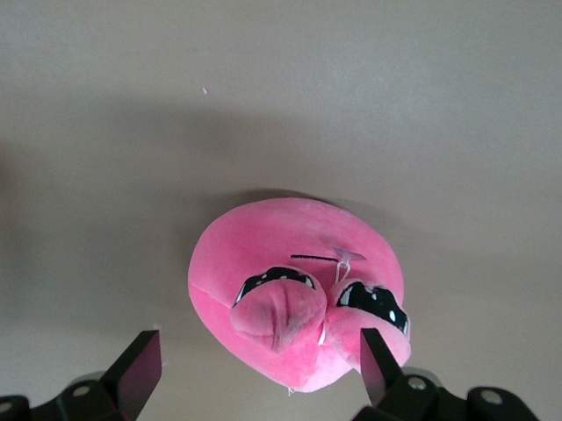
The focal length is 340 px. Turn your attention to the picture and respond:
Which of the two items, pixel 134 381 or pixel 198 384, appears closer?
pixel 134 381

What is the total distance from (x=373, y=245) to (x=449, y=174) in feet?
0.425

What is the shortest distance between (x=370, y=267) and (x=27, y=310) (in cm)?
40.7

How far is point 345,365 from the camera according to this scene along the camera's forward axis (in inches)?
9.04

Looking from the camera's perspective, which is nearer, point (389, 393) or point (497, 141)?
point (389, 393)

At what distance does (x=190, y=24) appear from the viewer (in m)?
0.304

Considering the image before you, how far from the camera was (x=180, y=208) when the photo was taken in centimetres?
35.6

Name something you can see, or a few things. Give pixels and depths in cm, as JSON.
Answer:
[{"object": "toy", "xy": [294, 273], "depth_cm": 20.4}]

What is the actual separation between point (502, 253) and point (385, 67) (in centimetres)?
22.9

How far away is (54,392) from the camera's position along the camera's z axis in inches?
17.18

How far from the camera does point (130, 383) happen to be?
4.71 inches

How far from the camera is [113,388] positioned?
0.112 meters

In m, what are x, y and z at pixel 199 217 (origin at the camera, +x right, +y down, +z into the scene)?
(-0.088, 0.005, 0.358)

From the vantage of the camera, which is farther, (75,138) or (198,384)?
(198,384)

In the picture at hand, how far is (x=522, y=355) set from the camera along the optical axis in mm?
393

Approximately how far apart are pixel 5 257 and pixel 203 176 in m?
0.251

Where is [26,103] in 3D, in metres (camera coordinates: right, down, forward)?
(-0.251, -0.106, 0.330)

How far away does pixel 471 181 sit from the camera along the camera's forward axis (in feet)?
1.103
